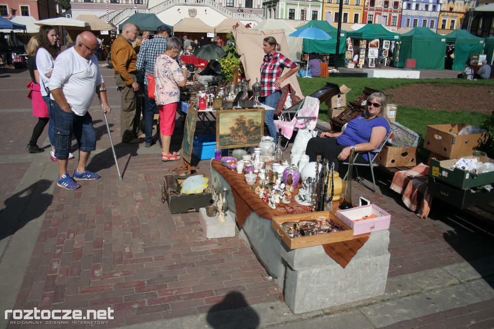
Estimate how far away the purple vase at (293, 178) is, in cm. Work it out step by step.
Edge pixels: (294, 167), (294, 189)
Actual size ≈ 23.6 cm
Size in the image = 189 - 167 = 22 px
Focal length ≈ 370 px
Depth = focal length * actual size / size in the image = 370 * 23.6 / 22 = 396.9 cm
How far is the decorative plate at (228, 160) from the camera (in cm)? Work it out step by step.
Edge pixels: (220, 160), (237, 160)
Actual size ≈ 21.0 cm
Size in the image = 237 - 220 = 17 px
Depth = focal length * actual size / size in the image = 370 * 21.0 / 17 = 457.1 cm
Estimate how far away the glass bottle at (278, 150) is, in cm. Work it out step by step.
Edge pixels: (280, 133), (277, 163)
Actual size ≈ 38.5 cm
Size in the image = sqrt((280 - 277)^2 + (163 - 133)^2) = 30 px
Depth = focal length * actual size / size in the image = 370 * 38.5 / 30 = 474.8 cm
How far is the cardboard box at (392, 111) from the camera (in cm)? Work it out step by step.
Edge pixels: (391, 103), (391, 121)
Actual size ≈ 34.7 cm
Size in the image = 121 - 103 = 18 px
Depth = focal length * actual size / size in the image = 370 * 34.7 / 18 = 713.3 cm
